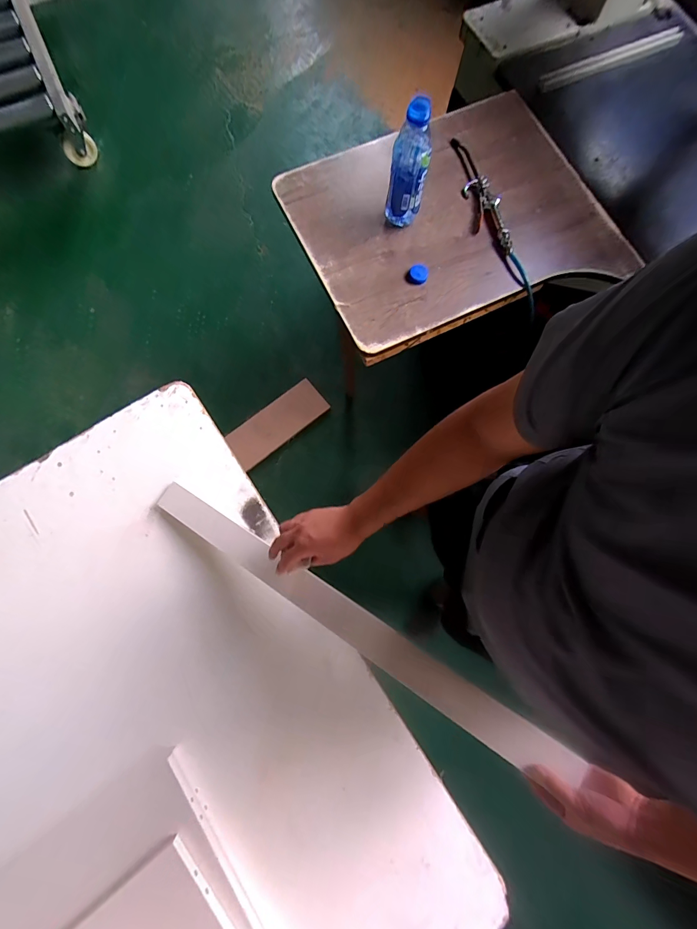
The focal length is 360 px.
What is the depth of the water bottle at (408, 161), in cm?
67.7
